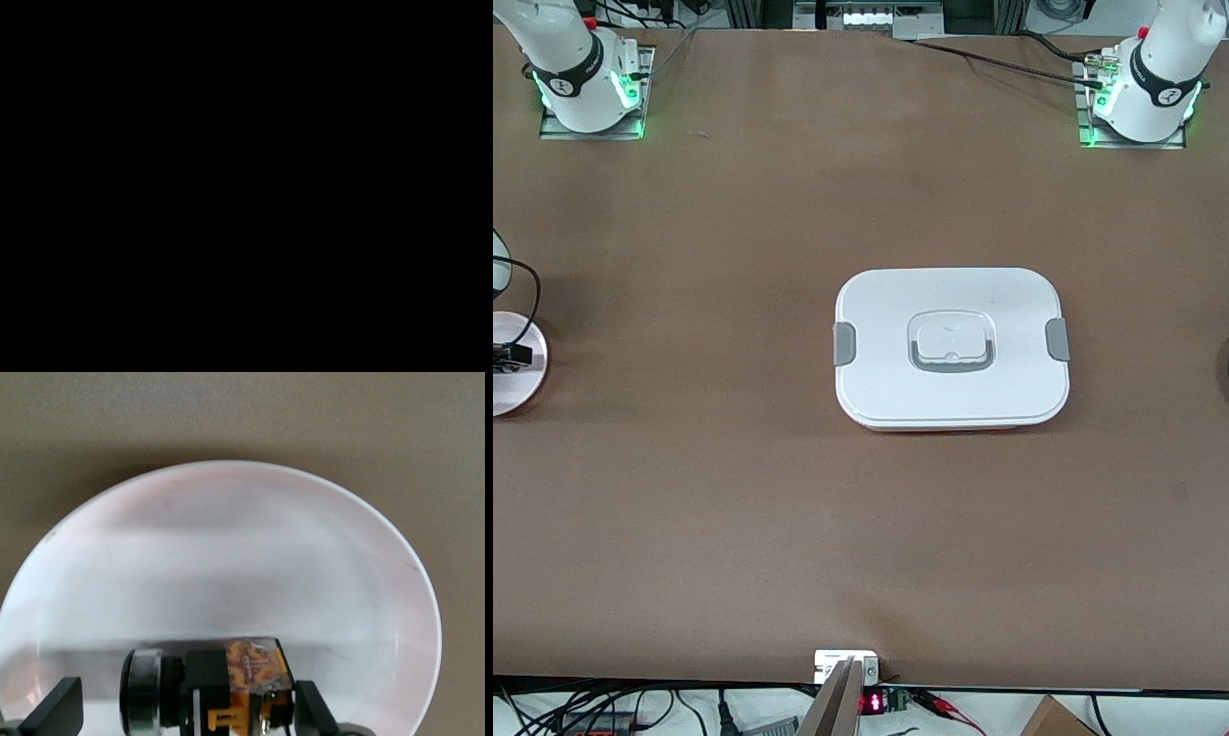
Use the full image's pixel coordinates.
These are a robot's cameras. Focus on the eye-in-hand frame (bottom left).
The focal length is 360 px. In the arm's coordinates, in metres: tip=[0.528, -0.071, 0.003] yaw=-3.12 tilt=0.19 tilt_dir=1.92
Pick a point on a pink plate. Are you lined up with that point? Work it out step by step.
Pink plate: pixel (223, 565)
Going straight down, the gripper lands at: (191, 688)
Gap right in the image ≈ 0.015 m
Gap up in the image ≈ 0.057 m
Image right, in the arm's axes = (cos(yaw), sin(yaw)) = (cos(-3.12), sin(-3.12)) = (-1.000, -0.022)
Image up, in the arm's axes = (-sin(yaw), cos(yaw)) = (0.022, -1.000)
Move = gap right * image right + gap up * image up = 0.015 * (-1.000, -0.022) + 0.057 * (0.022, -1.000) = (-0.014, -0.057) m
New position = tip + move = (0.528, -0.071) + (-0.014, -0.057) = (0.514, -0.128) m
Distance to move = sqrt((-0.014)^2 + (-0.057)^2) = 0.059 m
Lined up (within 0.02 m)? 0.059 >= 0.02, so no
